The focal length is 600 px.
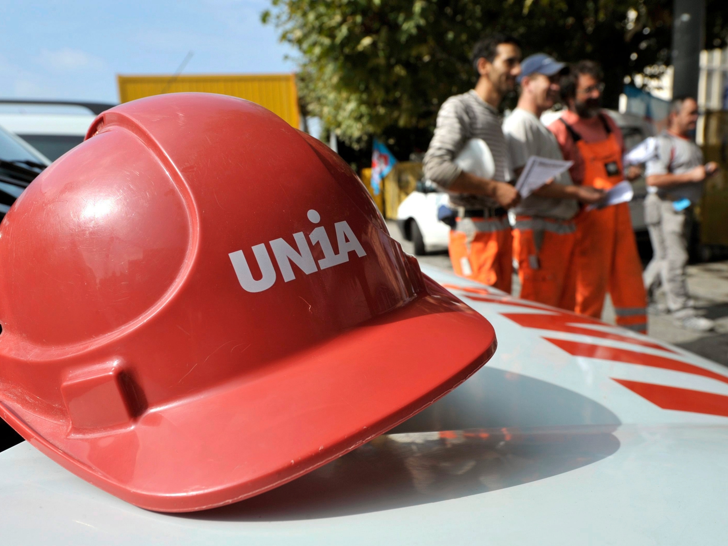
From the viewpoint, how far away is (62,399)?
0.91 meters

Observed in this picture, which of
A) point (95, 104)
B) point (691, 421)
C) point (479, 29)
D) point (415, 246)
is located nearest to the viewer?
point (691, 421)

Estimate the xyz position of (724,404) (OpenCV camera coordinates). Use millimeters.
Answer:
(871, 318, 1454)

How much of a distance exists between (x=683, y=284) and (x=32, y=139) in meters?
6.06

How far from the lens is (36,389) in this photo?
0.95m

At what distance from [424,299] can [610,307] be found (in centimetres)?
586

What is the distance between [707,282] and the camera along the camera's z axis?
7764mm

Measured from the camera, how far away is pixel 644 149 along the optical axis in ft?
17.4

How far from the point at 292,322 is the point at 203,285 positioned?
15 centimetres

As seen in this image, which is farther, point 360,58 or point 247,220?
point 360,58

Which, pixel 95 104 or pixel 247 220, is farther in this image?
pixel 95 104

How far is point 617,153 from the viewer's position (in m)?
4.24

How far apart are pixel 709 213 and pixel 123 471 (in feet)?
34.0

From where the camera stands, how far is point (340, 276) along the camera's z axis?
0.98 m

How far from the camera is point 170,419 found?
2.78ft

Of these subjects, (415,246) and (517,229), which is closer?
(517,229)

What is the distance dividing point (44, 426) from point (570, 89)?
13.5 feet

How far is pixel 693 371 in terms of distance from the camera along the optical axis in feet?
5.56

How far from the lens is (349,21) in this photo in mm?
8748

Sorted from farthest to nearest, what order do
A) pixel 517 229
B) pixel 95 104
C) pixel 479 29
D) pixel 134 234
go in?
pixel 479 29 > pixel 95 104 > pixel 517 229 > pixel 134 234

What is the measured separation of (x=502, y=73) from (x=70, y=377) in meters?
3.26

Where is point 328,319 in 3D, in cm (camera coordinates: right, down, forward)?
(-6, 8, 96)

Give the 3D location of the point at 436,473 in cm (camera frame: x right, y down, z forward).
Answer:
(11, 30, 90)
